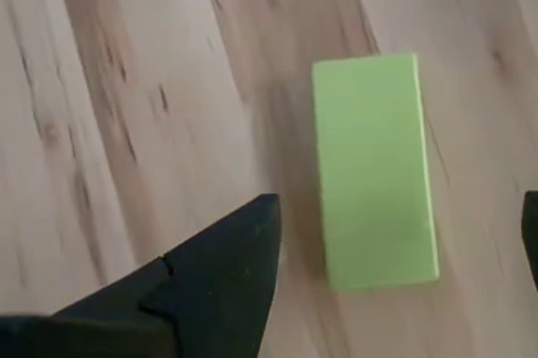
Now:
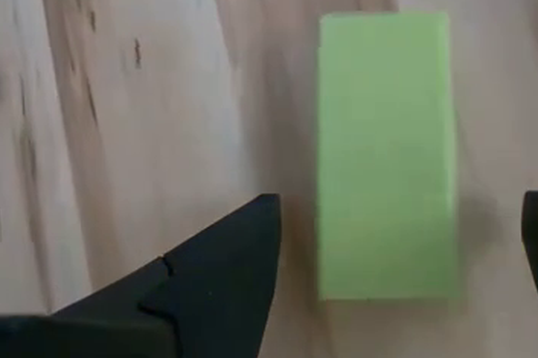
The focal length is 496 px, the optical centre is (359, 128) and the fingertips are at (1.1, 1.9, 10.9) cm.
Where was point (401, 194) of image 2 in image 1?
[388, 199]
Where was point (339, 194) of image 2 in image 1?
[338, 201]
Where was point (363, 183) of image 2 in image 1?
[357, 194]
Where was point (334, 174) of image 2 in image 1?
[333, 187]
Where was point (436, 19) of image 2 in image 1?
[410, 59]
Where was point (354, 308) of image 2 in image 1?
[359, 295]
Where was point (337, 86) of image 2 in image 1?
[331, 120]
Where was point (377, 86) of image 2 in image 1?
[363, 117]
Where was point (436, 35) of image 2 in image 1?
[411, 73]
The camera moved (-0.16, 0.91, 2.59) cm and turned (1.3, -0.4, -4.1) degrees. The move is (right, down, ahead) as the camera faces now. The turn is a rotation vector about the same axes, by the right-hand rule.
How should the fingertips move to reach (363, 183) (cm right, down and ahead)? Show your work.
Same point in image 1: (357, 194)
Lens distortion: small
With the camera's turn undone = (357, 194) rotated by (-1.3, 0.4, 4.1) degrees = (355, 205)
Parallax in y = 205 - 183 = 22 px
Pixels from centre = 205 - 128 = 77 px
Depth = (focal length · move down - pixels from centre · move ahead) / parallax = (496 · 0.91 - 77 · 2.59) / 22 = (451.36 - 199.43) / 22 = 251.93 / 22 = 11.5 cm
Right of the camera = (x - centre x) · depth / focal length = (363 - 359) · 11.5 / 496 = 0.1 cm
Down from the camera = (y - centre y) · depth / focal length = (183 - 128) · 11.5 / 496 = 1.3 cm
Offset = (right, down, depth) - fingertips = (0.1, 1.3, 11.5) - (1.1, 1.9, 10.9) = (-1.0, -0.6, 0.6) cm
If I closed now, would that point be between the fingertips? maybe
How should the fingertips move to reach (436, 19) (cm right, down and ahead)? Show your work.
Same point in image 1: (410, 59)
Lens distortion: small
With the camera's turn undone = (410, 59) rotated by (-1.3, 0.4, 4.1) degrees = (418, 74)
Parallax in y = 74 - 19 = 55 px
Pixels from centre = 74 - 128 = -54 px
Depth = (focal length · move down - pixels from centre · move ahead) / parallax = (496 · 0.91 - (-54) · 2.59) / 55 = (451.36 - (-139.86)) / 55 = 591.22 / 55 = 10.7 cm
Right of the camera = (x - centre x) · depth / focal length = (436 - 359) · 10.7 / 496 = 1.7 cm
Down from the camera = (y - centre y) · depth / focal length = (19 - 128) · 10.7 / 496 = -2.4 cm
Offset = (right, down, depth) - fingertips = (1.7, -2.4, 10.7) - (1.1, 1.9, 10.9) = (0.6, -4.3, -0.2) cm
If I closed now, would that point be between the fingertips? no
